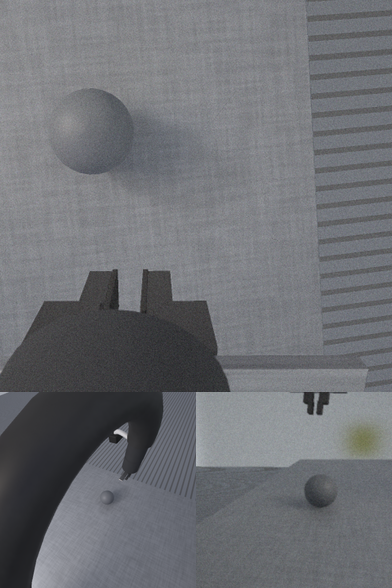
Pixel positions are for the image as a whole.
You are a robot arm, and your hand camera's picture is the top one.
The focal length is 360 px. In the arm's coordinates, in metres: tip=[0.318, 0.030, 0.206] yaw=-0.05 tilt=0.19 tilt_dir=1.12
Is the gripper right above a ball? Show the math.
Ball: pixel (90, 131)
Spot straight below the gripper: (129, 215)
Offset right in the picture ≈ -0.027 m
Offset up in the picture ≈ 0.071 m
Picture right, in the arm's axes = (cos(yaw), sin(yaw)) = (cos(-0.05), sin(-0.05)) = (0.999, -0.050)
Picture up, in the arm's axes = (-sin(yaw), cos(yaw)) = (0.050, 0.999)
Move = offset right × picture right + offset up × picture up = -0.027 × (0.999, -0.050) + 0.071 × (0.050, 0.999) = (-0.023, 0.072) m
New position = tip + move = (0.318, 0.030) + (-0.023, 0.072) = (0.295, 0.102) m
Distance to move = √((-0.023)² + 0.072²) = 0.076 m
Lined up (within 0.02 m)? 0.076 ≥ 0.02, so no
